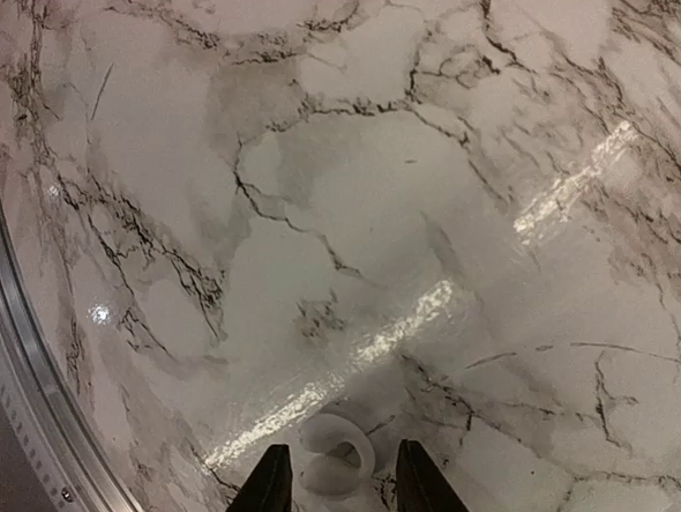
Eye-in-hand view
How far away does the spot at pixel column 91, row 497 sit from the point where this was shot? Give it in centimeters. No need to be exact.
17
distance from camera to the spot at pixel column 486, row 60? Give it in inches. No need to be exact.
4
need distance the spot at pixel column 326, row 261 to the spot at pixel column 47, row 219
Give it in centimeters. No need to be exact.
16
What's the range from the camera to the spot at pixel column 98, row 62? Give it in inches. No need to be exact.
6
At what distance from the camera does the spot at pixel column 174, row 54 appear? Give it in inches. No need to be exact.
5
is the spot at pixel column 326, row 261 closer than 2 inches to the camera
No
